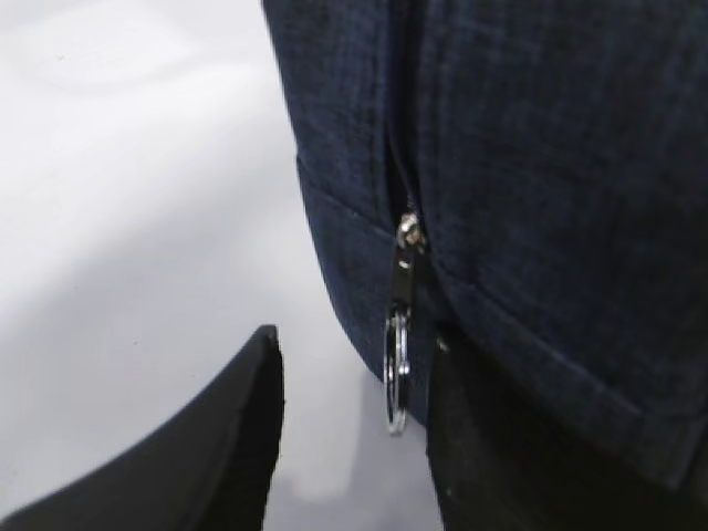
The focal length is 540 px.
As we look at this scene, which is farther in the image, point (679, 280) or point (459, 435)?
point (459, 435)

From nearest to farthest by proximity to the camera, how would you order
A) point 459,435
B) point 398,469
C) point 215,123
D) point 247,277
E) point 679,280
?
point 679,280
point 459,435
point 398,469
point 247,277
point 215,123

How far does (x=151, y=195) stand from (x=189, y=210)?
2.7cm

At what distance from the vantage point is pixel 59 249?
0.254 meters

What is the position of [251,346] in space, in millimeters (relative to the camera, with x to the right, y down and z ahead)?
(-20, 19, 104)

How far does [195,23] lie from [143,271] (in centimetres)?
27.0

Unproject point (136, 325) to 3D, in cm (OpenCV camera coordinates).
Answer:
(-8.8, 3.2, 21.9)

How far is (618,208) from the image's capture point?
65 millimetres

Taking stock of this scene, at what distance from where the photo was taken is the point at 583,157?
2.59 inches

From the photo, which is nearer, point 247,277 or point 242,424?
point 242,424

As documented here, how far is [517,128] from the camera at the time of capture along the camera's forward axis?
0.232 ft

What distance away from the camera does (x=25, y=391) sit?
203 mm

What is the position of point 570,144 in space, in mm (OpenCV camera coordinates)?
(26, -12, 66)

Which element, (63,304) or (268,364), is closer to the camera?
(268,364)

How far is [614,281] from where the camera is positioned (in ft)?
0.233

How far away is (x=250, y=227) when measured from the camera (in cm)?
25.1

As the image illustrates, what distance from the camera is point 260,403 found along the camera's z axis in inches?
3.75

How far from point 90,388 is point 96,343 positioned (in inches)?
0.81

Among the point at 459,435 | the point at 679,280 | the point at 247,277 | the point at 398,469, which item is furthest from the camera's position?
the point at 247,277

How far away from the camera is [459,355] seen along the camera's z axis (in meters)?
0.100

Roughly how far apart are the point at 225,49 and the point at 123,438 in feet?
0.969

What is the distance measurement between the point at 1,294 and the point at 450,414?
0.719ft

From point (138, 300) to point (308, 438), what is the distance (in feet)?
0.328
